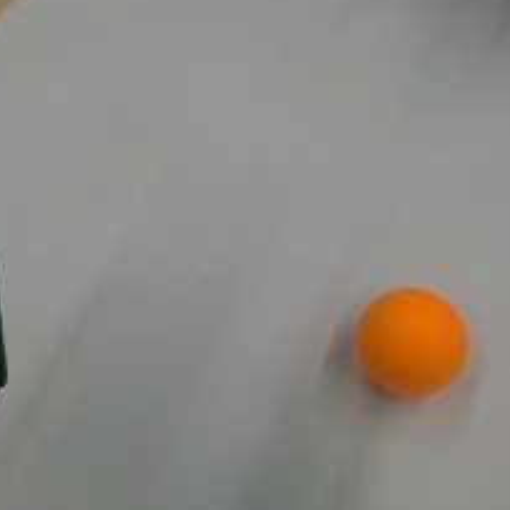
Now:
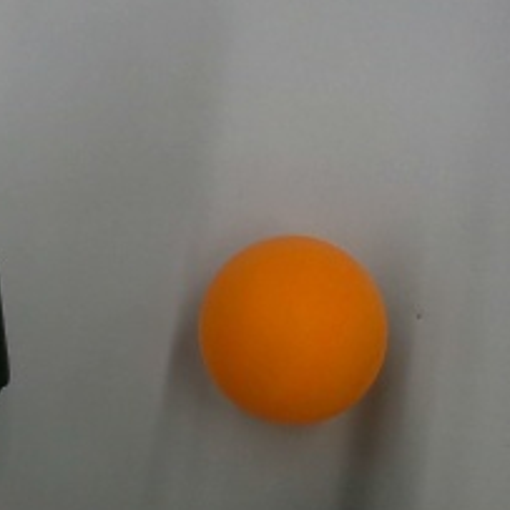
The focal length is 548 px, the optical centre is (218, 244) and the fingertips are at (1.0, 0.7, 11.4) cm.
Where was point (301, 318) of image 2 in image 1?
[418, 323]
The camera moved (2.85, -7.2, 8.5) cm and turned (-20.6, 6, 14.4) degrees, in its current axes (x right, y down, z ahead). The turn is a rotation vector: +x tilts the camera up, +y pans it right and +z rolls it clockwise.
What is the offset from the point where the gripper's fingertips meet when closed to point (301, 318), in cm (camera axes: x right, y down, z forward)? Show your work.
In image 1: (418, 323)
Lens distortion: small
Corrected for the turn = (418, 323) rotated by (20.6, -6, -14.4) degrees = (348, 81)
Shift in y = 81 − 318 = -237 px
Pixels from centre = 81 − 244 = -163 px
Depth = (focal length × move down − pixels from centre × move ahead) ÷ shift = (548 × (-7.2) − (-163) × 8.5) ÷ (-237) = (-3945.6 − (-1385.5)) ÷ (-237) = -2560.1 ÷ (-237) = 10.8 cm
Right of the camera = (x − centre x) × depth ÷ focal length = (301 − 218) × 10.8 ÷ 548 = 1.6 cm
Down from the camera = (y − centre y) × depth ÷ focal length = (318 − 244) × 10.8 ÷ 548 = 1.5 cm
From the fingertips = (right, down, depth) − fingertips = (1.6, 1.5, 10.8) − (1.0, 0.7, 11.4) = (0.6, 0.8, -0.6) cm
Between the fingers? yes
